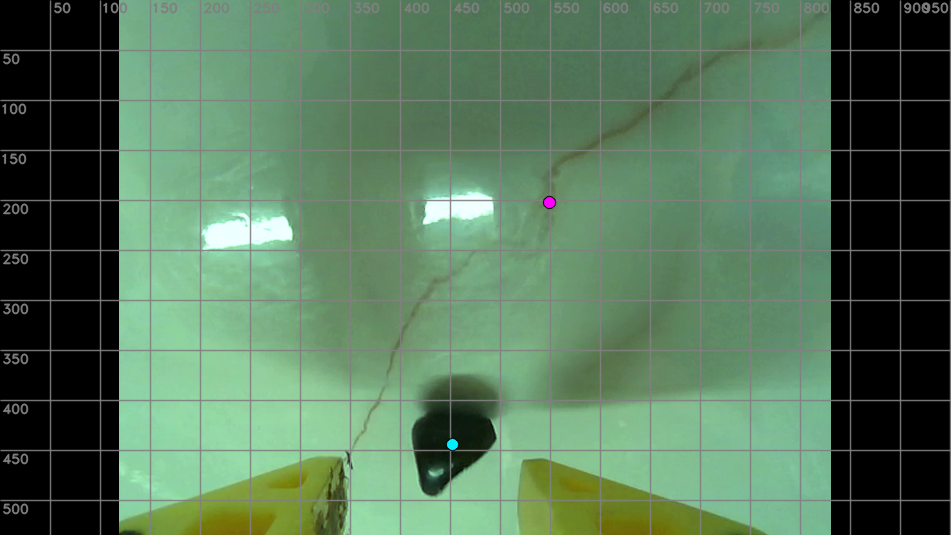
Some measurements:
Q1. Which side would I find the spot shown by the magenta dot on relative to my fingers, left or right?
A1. Right

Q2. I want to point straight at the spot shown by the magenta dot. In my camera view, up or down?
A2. Up

